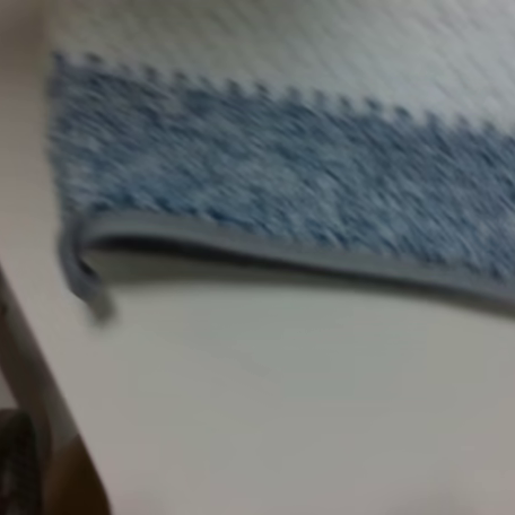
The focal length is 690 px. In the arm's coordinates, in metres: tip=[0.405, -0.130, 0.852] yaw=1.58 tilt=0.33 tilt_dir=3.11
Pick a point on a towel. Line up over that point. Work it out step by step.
Towel: pixel (438, 143)
Spot straight below the gripper: (277, 338)
Error right in the image ≈ 0.048 m
Error up in the image ≈ 0.063 m
Image right, in the arm's axes = (cos(yaw), sin(yaw)) = (cos(1.58), sin(1.58)) = (-0.009, 1.000)
Image up, in the arm's axes = (-sin(yaw), cos(yaw)) = (-1.000, -0.009)
Move = error right × image right + error up × image up = 0.048 × (-0.009, 1.000) + 0.063 × (-1.000, -0.009) = (-0.063, 0.047) m
New position = tip + move = (0.405, -0.130) + (-0.063, 0.047) = (0.342, -0.083) m
Distance to move = √((-0.063)² + 0.047²) = 0.079 m
Lined up to begin with (within 0.02 m)? 0.079 ≥ 0.02, so no
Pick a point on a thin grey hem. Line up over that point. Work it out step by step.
Thin grey hem: pixel (115, 228)
Spot straight below the gripper: (277, 338)
Error right in the image ≈ -0.047 m
Error up in the image ≈ 0.037 m
Image right, in the arm's axes = (cos(yaw), sin(yaw)) = (cos(1.58), sin(1.58)) = (-0.009, 1.000)
Image up, in the arm's axes = (-sin(yaw), cos(yaw)) = (-1.000, -0.009)
Move = error right × image right + error up × image up = -0.047 × (-0.009, 1.000) + 0.037 × (-1.000, -0.009) = (-0.037, -0.047) m
New position = tip + move = (0.405, -0.130) + (-0.037, -0.047) = (0.368, -0.177) m
Distance to move = √((-0.037)² + (-0.047)²) = 0.060 m
Lined up to begin with (within 0.02 m)? 0.060 ≥ 0.02, so no
